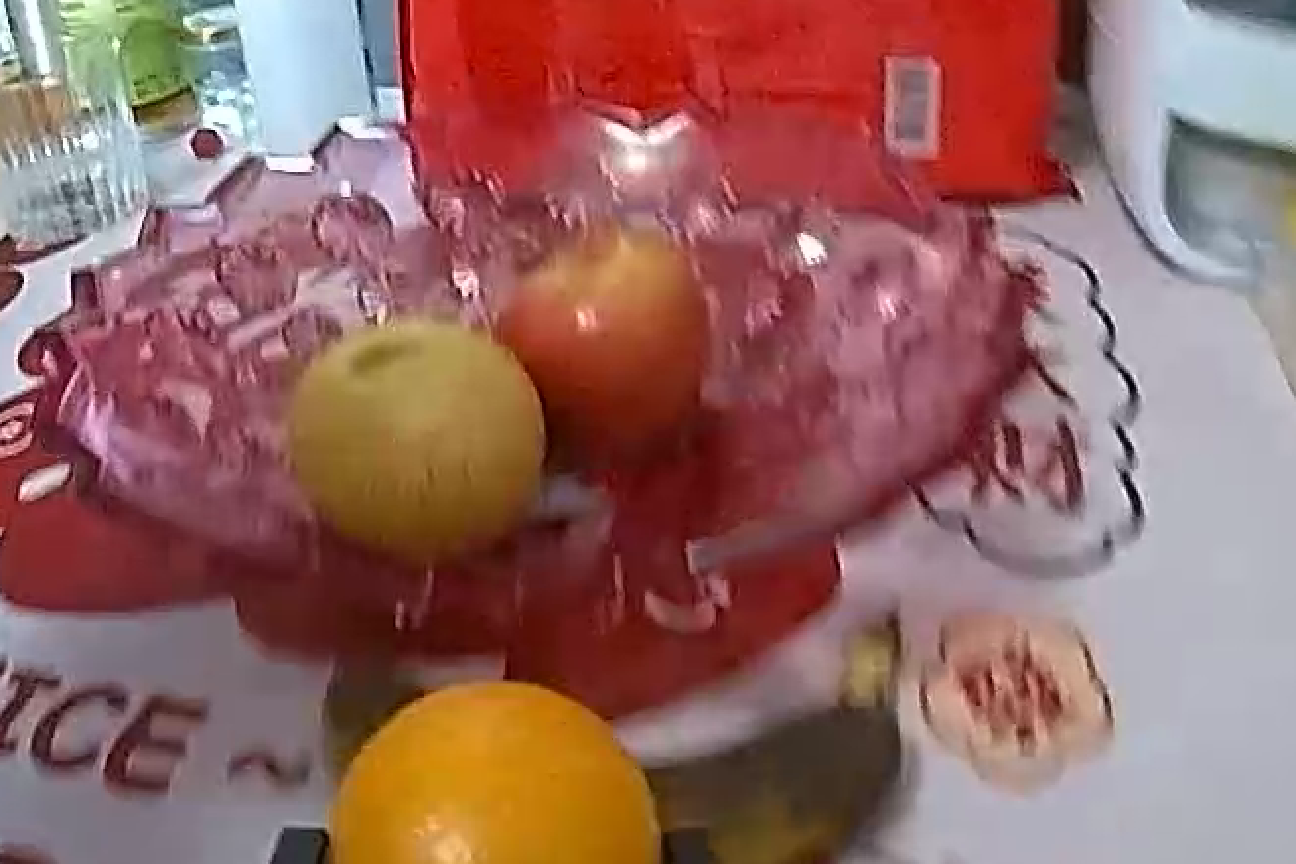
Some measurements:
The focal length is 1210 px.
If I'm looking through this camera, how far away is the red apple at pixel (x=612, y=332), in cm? It's about 33.1 cm away.
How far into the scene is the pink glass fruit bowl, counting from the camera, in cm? Roughly 34.7 cm from the viewpoint.
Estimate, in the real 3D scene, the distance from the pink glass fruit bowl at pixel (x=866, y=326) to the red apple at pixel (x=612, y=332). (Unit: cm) That's roughly 8.2 cm.
